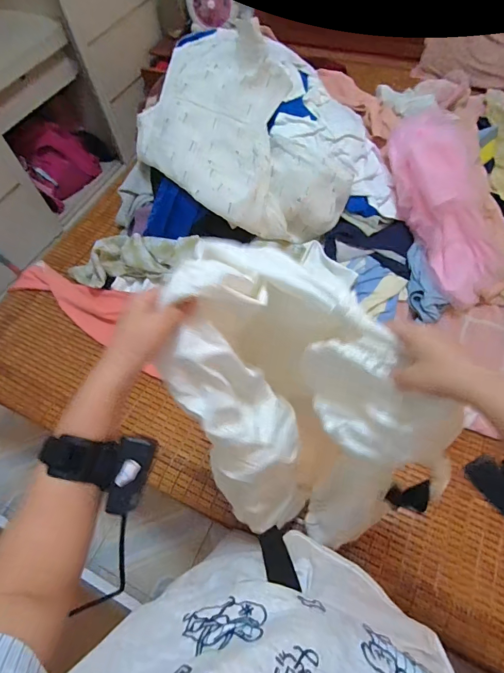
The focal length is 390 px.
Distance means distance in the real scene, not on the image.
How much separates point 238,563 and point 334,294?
337 mm

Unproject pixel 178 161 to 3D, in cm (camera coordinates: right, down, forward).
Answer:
(-18.8, -44.6, 99.8)

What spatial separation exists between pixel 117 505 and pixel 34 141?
2104 millimetres

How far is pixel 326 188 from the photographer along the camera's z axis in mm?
974

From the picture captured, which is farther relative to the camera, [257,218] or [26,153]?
[26,153]

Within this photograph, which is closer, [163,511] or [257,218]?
[257,218]

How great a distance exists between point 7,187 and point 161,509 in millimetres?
1468

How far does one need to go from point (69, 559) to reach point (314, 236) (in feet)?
2.906

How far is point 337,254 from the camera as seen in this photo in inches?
39.46

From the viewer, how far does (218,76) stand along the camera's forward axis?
38.91 inches

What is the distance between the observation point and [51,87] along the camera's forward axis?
1817 millimetres

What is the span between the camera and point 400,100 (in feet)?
4.147

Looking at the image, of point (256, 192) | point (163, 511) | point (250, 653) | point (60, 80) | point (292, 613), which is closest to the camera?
point (250, 653)

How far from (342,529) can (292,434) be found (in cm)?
18.9

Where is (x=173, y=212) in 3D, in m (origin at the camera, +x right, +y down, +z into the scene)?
(-0.210, -0.334, 1.052)

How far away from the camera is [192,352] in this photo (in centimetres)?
41.8

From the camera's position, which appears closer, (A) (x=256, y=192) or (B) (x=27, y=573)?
(B) (x=27, y=573)

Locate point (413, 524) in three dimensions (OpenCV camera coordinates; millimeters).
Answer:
(323, 376, 780)

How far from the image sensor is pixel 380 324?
42.9 centimetres

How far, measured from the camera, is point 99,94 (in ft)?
6.470

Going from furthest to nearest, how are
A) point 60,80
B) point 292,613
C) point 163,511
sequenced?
point 60,80
point 163,511
point 292,613

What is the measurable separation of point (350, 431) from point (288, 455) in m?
0.110

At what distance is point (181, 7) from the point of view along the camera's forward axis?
2.047 meters
